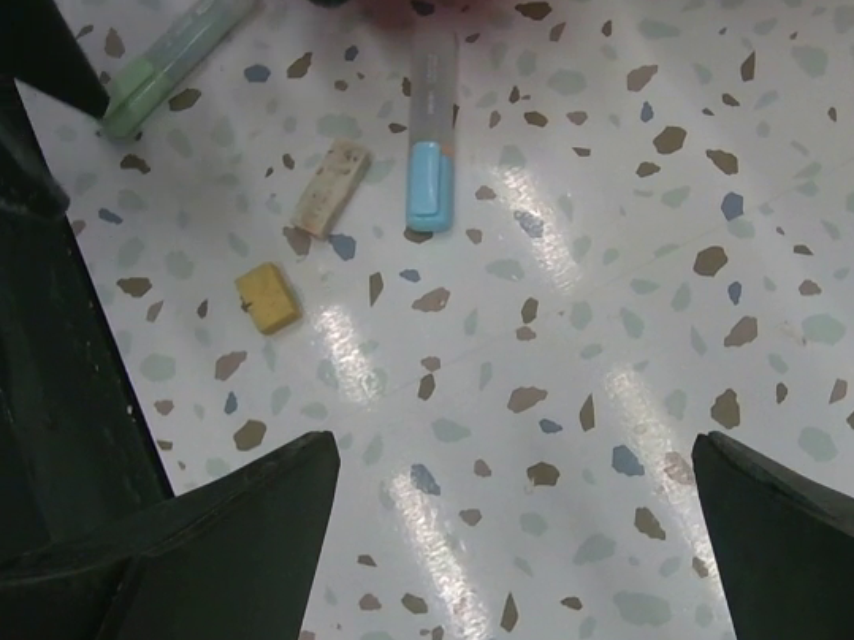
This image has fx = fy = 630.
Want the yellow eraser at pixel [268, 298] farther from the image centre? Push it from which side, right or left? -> Right
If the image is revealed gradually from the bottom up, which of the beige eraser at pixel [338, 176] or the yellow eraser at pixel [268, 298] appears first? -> The yellow eraser
